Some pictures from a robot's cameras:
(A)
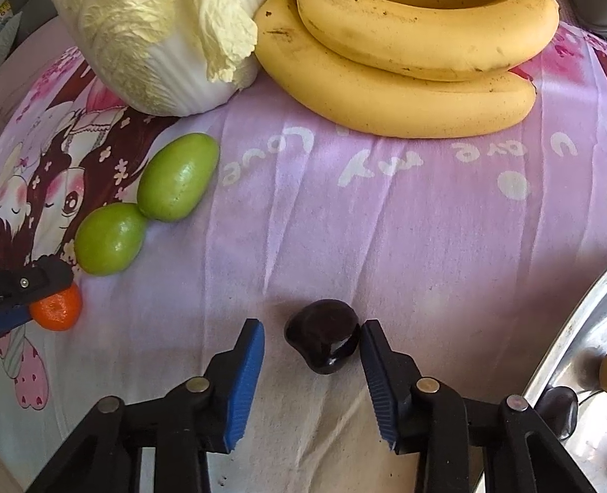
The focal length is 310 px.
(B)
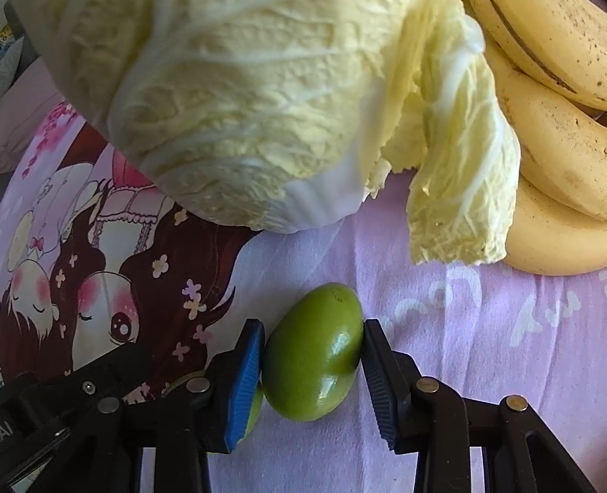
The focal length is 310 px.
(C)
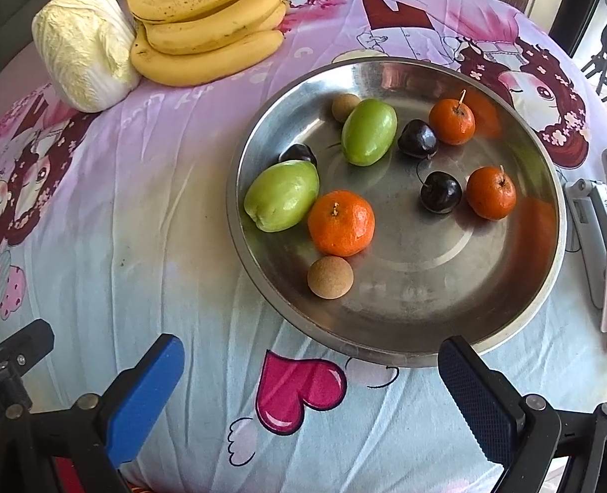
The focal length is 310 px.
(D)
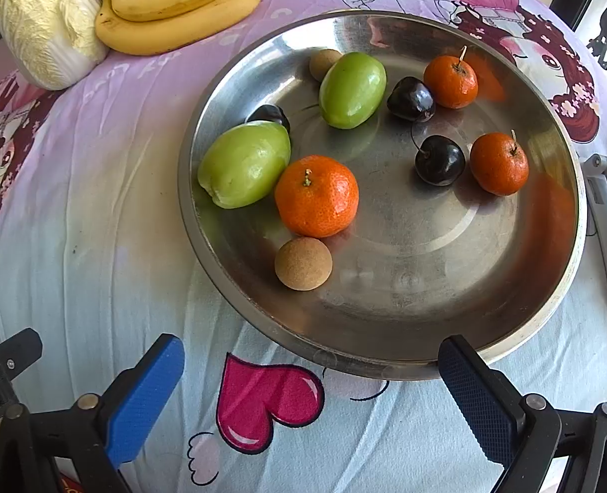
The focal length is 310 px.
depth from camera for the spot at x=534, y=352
124 mm

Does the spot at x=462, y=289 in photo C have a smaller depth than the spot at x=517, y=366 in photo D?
nope

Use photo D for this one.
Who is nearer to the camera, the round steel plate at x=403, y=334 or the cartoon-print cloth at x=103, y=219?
the round steel plate

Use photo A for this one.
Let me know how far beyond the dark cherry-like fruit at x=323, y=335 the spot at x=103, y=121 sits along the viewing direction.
98 mm

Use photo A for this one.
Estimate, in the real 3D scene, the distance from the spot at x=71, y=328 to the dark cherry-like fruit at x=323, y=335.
179 mm

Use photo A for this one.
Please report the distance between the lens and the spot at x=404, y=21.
104 mm

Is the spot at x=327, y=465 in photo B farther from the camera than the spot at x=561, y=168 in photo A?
nope

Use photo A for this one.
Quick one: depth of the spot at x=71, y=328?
164 mm

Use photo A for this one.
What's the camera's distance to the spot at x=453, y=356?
116 mm

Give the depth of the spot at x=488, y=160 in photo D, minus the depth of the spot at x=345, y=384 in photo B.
45 mm

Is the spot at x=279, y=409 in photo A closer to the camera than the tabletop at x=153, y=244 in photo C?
yep

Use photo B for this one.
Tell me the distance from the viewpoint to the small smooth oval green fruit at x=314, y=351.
97 mm

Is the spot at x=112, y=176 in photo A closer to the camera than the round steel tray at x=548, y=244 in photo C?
nope

